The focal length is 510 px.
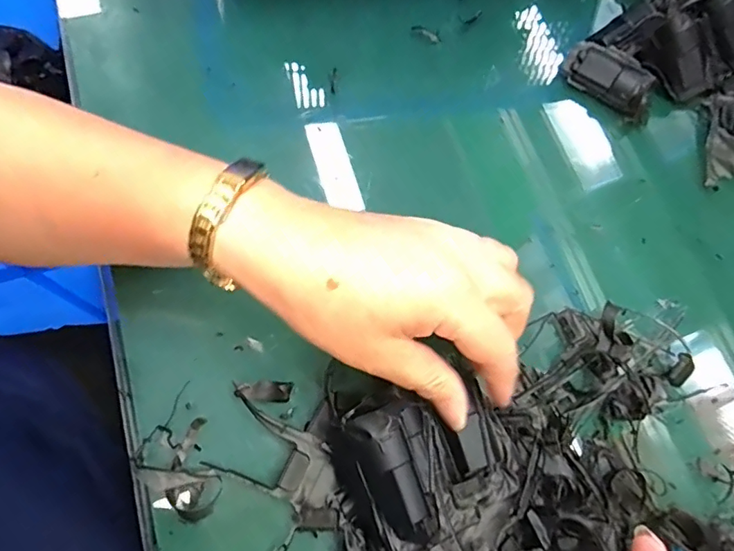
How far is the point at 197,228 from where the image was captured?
0.658ft

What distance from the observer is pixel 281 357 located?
0.321 metres

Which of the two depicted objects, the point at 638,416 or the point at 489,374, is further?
the point at 638,416

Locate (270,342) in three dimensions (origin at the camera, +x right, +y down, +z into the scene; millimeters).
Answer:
(-61, 42, 324)

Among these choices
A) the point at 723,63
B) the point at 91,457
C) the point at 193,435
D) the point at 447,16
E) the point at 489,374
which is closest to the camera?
the point at 489,374

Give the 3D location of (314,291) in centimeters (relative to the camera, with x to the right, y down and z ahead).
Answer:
(-2.1, 0.6, 20.0)

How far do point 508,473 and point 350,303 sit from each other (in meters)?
0.130

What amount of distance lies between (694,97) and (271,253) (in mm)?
344

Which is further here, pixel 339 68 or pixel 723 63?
pixel 339 68

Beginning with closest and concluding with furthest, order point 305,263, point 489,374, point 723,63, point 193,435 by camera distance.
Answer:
point 305,263, point 489,374, point 193,435, point 723,63

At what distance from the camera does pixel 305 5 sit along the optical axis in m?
0.406

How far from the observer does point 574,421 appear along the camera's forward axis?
0.280 m

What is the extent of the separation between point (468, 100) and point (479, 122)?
0.138 feet

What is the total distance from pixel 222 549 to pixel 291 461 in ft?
0.176

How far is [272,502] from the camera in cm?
26.5

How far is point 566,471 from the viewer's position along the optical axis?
265 mm

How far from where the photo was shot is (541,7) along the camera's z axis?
445 millimetres

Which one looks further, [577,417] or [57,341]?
[57,341]

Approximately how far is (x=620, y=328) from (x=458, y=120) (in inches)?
12.70

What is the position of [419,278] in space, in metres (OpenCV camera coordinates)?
(0.020, 0.001, 0.194)

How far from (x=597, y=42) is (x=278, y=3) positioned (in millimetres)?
240

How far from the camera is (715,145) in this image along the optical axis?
0.355 m

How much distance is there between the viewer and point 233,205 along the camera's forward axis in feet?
0.671
